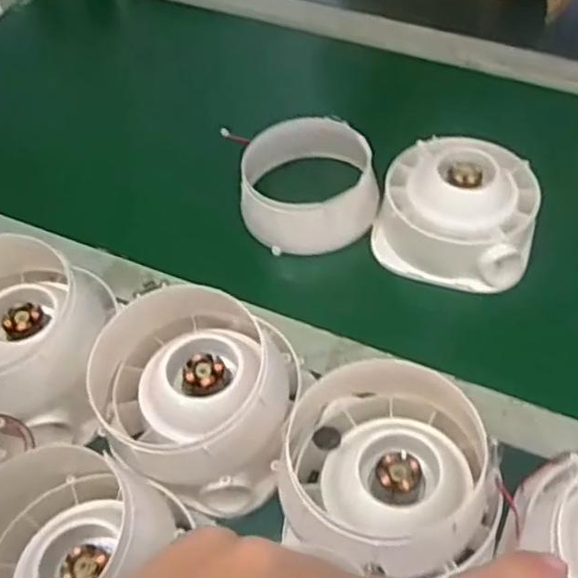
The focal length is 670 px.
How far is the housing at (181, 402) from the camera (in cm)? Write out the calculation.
Endpoints: (208, 286), (209, 518)
True size: about 15.7 cm
Apparent size = sqrt((209 - 208)^2 + (518 - 286)^2) = 232 px
Distance from the camera = focal length * true size / apparent size = 670 * 15.7 / 232 = 45.3 cm
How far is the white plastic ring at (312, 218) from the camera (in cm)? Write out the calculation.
Endpoints: (239, 186), (378, 186)
True size: about 12.4 cm
Apparent size = 378 - 239 = 139 px
Distance from the camera = focal length * true size / apparent size = 670 * 12.4 / 139 = 59.8 cm
